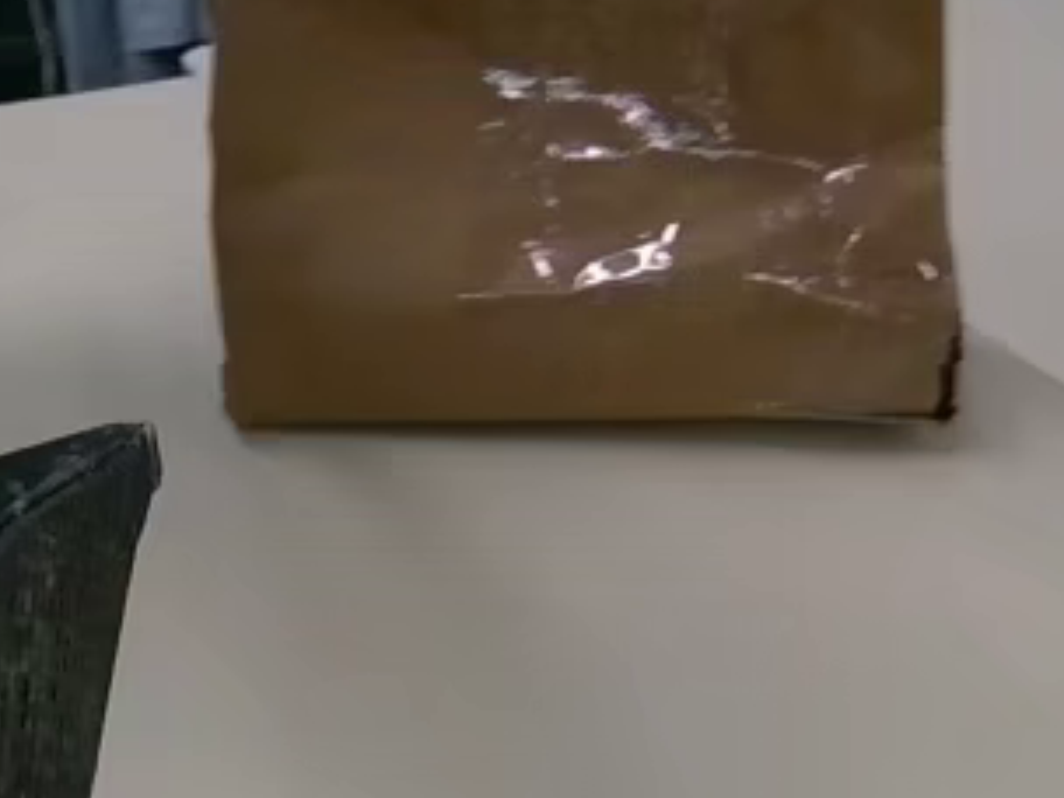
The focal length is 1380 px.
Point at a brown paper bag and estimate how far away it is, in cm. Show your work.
Location: (540, 180)
Edges: (219, 37), (943, 27)
Size in pixels = √((943 - 219)² + (37 - 27)²) = 724 px
Real size ≈ 20.5 cm
Depth = focal length · real size / size in pixels = 1380 · 20.5 / 724 = 39.1 cm
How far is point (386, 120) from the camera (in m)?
0.397
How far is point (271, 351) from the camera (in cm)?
40.2
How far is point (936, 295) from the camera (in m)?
0.378
